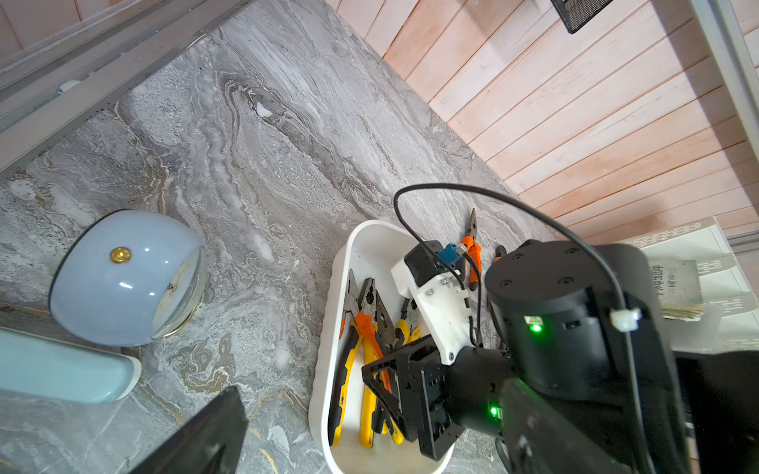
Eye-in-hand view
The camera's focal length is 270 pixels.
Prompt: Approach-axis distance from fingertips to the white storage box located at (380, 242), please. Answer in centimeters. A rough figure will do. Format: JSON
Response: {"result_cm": 25}

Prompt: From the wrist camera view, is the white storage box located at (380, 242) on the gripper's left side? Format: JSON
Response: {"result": false}

